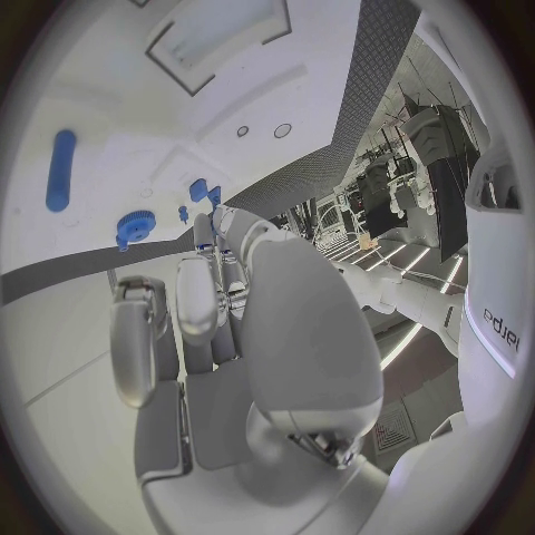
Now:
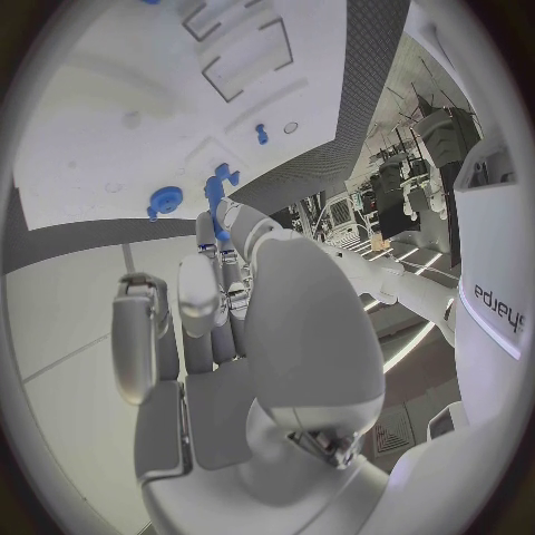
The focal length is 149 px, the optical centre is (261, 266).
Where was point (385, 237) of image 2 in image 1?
[372, 236]
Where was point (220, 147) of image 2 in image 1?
[192, 160]
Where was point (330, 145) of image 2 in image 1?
[325, 150]
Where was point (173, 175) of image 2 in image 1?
[139, 198]
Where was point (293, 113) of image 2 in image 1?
[286, 111]
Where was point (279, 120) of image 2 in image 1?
[267, 121]
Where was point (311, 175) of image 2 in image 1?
[302, 183]
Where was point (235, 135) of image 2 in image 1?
[211, 143]
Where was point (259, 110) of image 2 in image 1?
[240, 108]
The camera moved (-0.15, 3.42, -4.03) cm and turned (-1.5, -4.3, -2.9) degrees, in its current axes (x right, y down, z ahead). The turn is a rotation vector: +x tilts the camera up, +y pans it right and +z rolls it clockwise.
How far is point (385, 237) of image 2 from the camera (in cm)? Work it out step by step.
Match in image 1: (372, 236)
Lens distortion: too large to triangulate
Estimated depth ≈ 206.4 cm
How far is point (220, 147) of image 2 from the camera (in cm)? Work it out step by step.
Match in image 1: (192, 160)
Lens distortion: too large to triangulate
Estimated depth ≈ 18.0 cm
